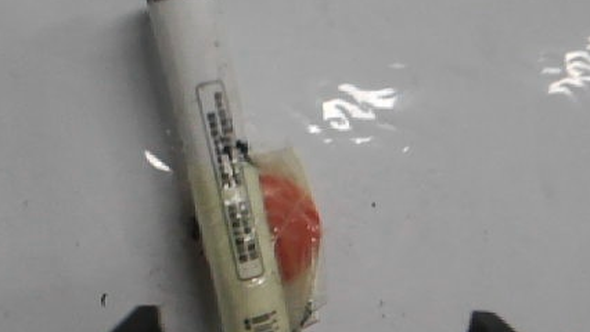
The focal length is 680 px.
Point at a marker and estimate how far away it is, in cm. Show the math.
Position in the image: (182, 0)
Edges: (204, 245), (269, 230)
Apparent span = sqrt((269 - 204)**2 + (245 - 230)**2) = 67 px
Actual span ~ 1.5 cm
Depth = focal length * actual span / apparent span = 680 * 1.5 / 67 = 15.2 cm
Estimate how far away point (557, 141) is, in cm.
20.2
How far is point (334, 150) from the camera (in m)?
0.18
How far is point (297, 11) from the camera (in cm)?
17.7
